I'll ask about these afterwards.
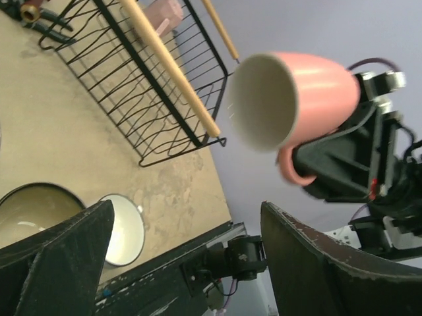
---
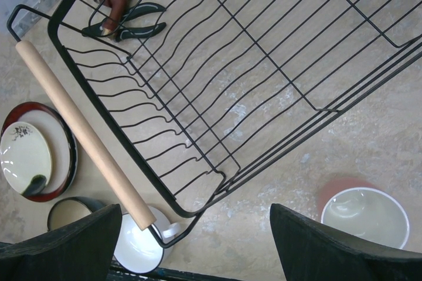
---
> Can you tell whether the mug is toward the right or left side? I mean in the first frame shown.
right
